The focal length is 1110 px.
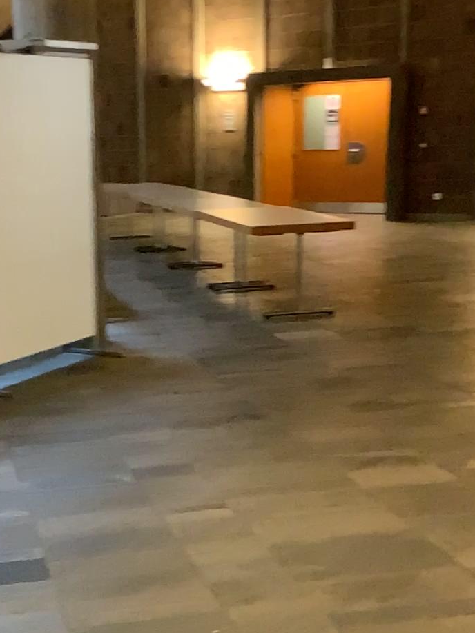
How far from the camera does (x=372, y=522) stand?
4259 millimetres

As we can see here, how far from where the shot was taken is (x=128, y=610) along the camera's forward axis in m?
3.51

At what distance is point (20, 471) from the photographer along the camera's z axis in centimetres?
477

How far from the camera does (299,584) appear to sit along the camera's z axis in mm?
3744

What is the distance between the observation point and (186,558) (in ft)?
12.9

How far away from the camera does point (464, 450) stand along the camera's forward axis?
16.2ft
